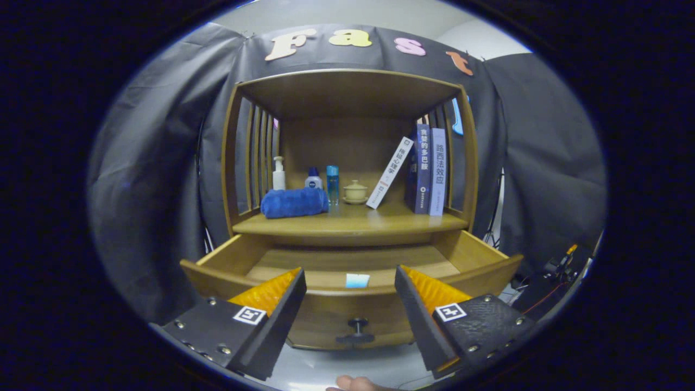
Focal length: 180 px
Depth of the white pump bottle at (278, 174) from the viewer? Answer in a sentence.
Its depth is about 21.4 in.
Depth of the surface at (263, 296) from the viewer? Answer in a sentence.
Its depth is about 3.4 in.
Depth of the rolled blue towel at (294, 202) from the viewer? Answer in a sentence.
Its depth is about 16.2 in.
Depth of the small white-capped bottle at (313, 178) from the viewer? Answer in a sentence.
Its depth is about 23.2 in.
